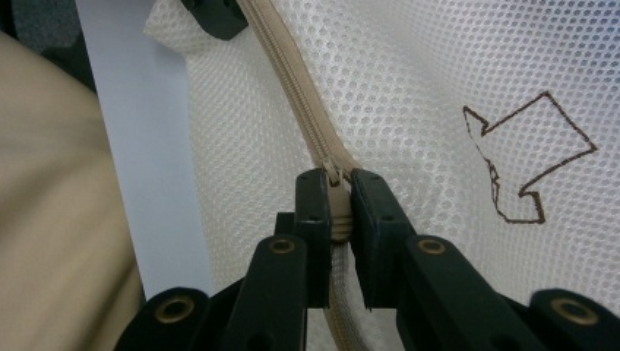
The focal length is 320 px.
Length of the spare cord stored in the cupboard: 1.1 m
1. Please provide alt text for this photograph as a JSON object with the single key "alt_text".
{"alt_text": "A black gripper closing around a beige zip on white mesh fabric, with an arrow outlined in brown to the right."}
2. How far is the spot at pixel (38, 70) to the slider at (335, 179)? Tell me briefly.
Roughly 23.8 cm.
3. camera to the spot at pixel (392, 304) distance pls
Answer in a sentence.
I'd estimate 7.6 cm.
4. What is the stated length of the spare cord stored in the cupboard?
The stated length of the spare cord is 1.1 m.
5. What's the range from the camera to the slider at (335, 179)? Tell me briefly.
Approximately 9.6 cm.
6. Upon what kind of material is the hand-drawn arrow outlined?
White mesh fabric.
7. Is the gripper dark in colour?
Yes, it is black.
